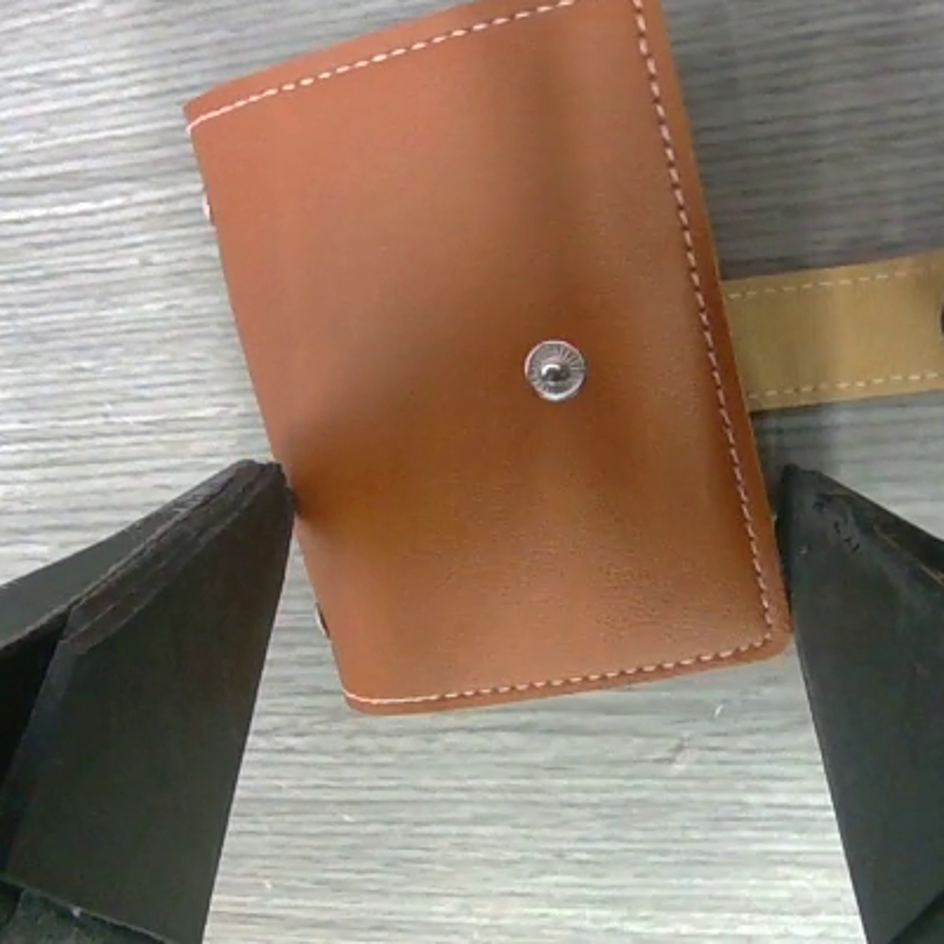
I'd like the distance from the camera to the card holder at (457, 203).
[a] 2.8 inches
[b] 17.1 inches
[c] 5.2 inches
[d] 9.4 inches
c

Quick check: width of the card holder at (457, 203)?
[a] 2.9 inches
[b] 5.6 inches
a

